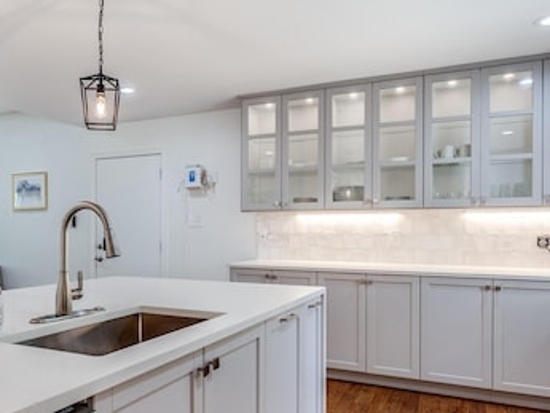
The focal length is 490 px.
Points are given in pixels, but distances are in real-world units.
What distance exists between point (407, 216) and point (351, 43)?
1570mm

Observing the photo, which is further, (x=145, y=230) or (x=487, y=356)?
(x=145, y=230)

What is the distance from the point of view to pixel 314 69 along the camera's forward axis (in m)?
3.81

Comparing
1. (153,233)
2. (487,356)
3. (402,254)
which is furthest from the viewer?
(153,233)

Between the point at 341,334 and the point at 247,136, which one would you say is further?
the point at 247,136

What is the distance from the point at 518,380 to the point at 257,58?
2.82 metres

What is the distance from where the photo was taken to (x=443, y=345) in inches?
140

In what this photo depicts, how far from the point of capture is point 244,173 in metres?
4.46

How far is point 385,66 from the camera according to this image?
3.80 m

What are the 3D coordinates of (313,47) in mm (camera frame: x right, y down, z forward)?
(231, -1033, 3368)

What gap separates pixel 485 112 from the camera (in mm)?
3801

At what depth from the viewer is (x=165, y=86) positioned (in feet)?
13.4

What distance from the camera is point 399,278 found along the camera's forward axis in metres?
3.69

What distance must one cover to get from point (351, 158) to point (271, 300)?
2.38 meters

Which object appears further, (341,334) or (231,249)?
(231,249)

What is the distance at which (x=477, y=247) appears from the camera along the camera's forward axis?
4033mm

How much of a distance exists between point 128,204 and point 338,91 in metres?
2.58

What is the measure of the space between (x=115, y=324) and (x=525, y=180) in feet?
10.2

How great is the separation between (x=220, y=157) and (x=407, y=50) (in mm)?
2086

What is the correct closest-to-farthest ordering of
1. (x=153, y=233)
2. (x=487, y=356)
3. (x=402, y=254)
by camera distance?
(x=487, y=356)
(x=402, y=254)
(x=153, y=233)

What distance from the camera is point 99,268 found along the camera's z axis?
17.7 feet

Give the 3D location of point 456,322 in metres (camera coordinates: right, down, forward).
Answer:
(1.26, 0.83, 3.54)

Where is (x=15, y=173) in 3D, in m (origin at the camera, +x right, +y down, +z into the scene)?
(-3.29, -0.42, 5.87)
